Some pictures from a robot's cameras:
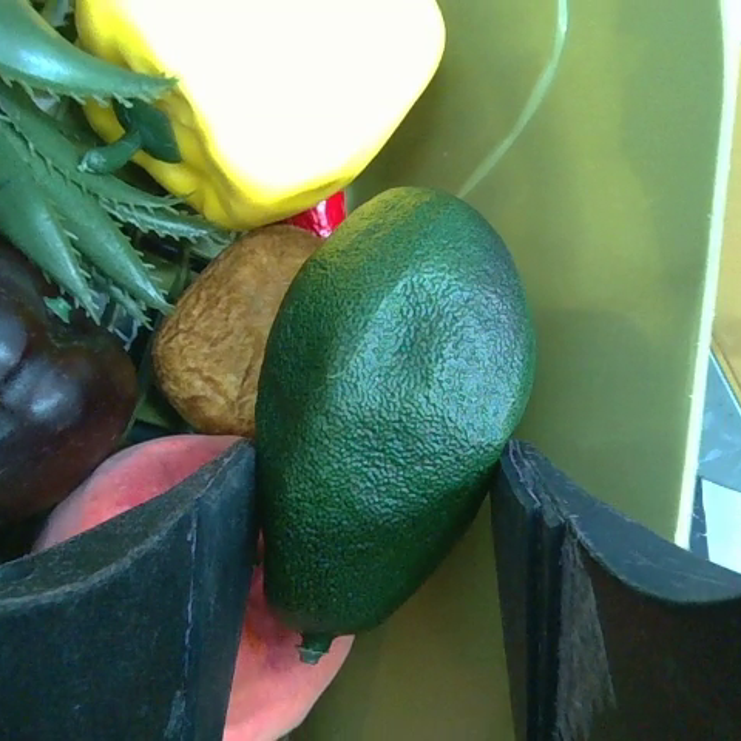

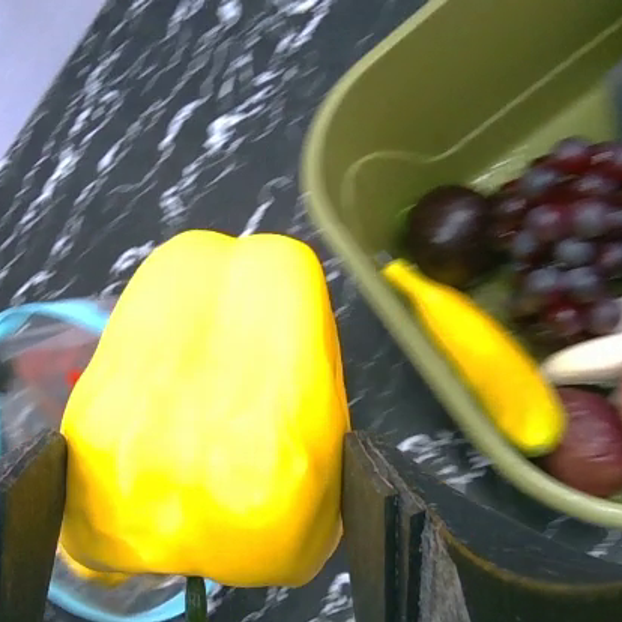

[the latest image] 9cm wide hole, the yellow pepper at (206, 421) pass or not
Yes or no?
yes
